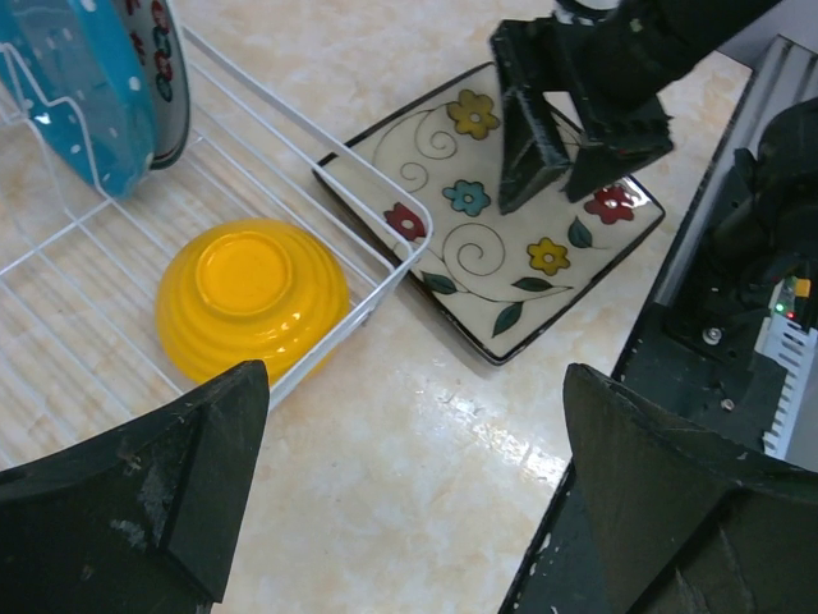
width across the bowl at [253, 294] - 0.116 m.
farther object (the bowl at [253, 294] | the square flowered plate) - The square flowered plate.
